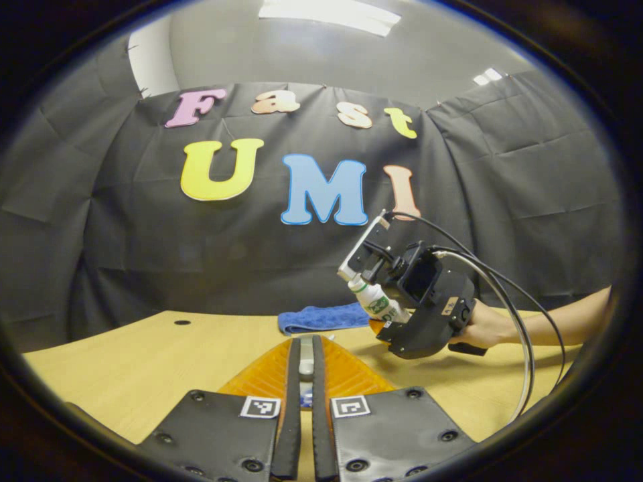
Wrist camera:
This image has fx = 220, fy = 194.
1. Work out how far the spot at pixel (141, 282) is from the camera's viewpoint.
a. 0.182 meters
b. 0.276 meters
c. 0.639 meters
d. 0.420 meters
c
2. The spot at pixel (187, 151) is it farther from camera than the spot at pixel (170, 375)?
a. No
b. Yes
b
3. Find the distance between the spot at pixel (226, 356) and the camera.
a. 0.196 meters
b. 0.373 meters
b
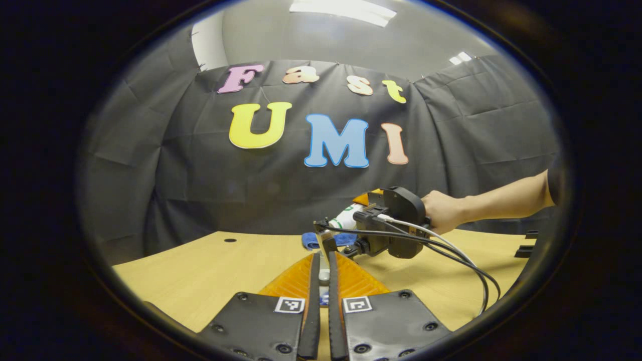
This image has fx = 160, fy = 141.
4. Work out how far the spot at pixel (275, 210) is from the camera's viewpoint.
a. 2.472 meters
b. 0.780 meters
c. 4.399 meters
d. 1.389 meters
b
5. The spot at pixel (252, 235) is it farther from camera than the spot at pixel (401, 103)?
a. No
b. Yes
a
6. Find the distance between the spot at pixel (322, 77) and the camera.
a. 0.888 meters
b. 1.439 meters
a
